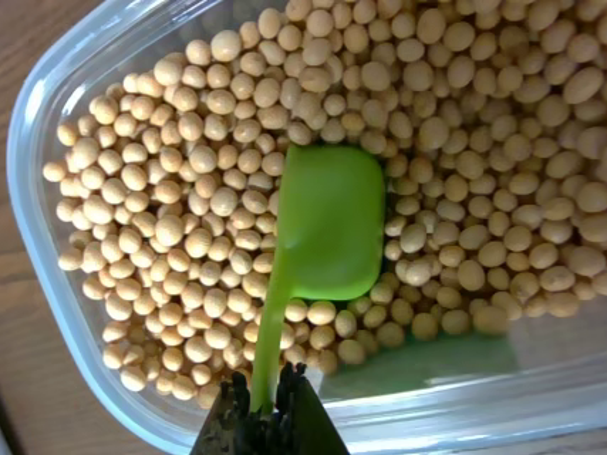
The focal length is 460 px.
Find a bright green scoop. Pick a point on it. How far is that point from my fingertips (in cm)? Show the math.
Where the fingertips would meet: pixel (250, 422), depth ≈ 9.5 cm
Bright green scoop: pixel (327, 265), depth ≈ 10.8 cm
Forward = object depth - fingertip depth = 10.8 - 9.5 = 1.3 cm
Right of the fingertips ≈ 1.8 cm
Down from the fingertips ≈ -3.2 cm
Straight-line distance = √(forward² + right² + down²) = √(1.3² + 1.8² + (-3.2)²) = 3.9 cm
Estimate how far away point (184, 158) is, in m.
0.125
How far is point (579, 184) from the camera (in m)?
0.100
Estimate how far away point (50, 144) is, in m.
0.124
